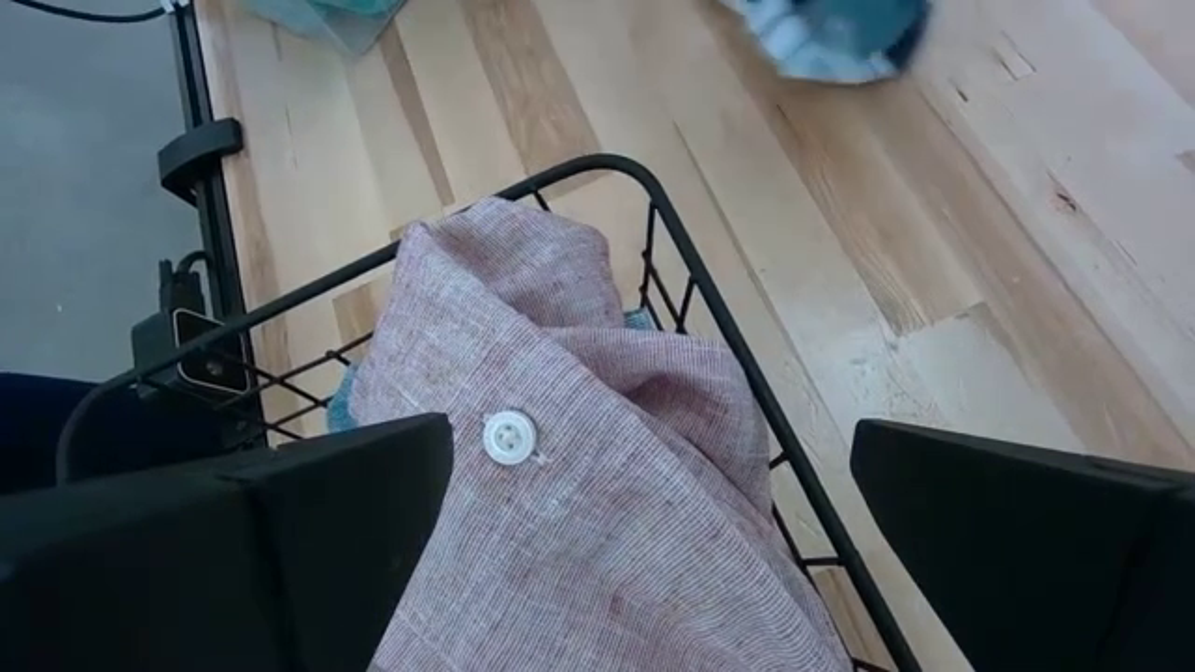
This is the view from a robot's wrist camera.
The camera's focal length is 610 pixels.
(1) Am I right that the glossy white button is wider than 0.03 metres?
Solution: no
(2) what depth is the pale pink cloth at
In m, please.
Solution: approx. 0.149 metres
